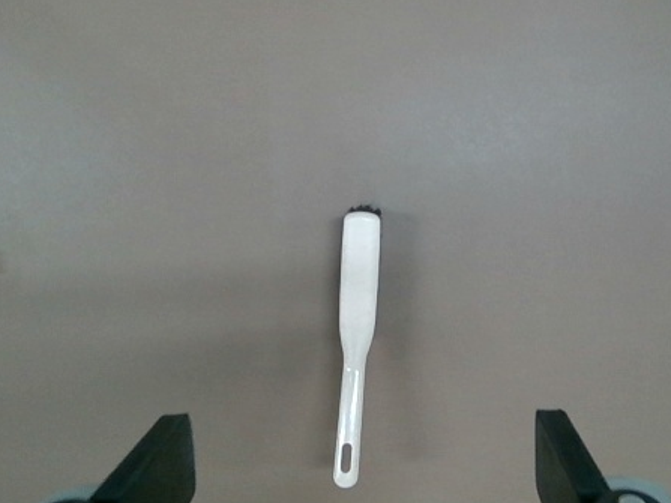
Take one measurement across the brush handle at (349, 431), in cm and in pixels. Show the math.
Actual span ≈ 11.7 cm
Endpoints: (345, 487), (354, 367)
Apparent span = √((354 − 345)² + (487 − 367)²) = 120 px
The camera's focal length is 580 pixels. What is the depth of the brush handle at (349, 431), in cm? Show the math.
Distance = focal length × actual span / apparent span = 580 × 11.7 / 120 = 56.5 cm
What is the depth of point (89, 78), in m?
0.64
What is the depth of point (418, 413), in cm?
65.5
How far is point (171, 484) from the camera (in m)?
0.14
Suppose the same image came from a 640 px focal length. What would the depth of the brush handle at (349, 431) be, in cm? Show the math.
Distance = focal length × actual span / apparent span = 640 × 11.7 / 120 = 62.4 cm
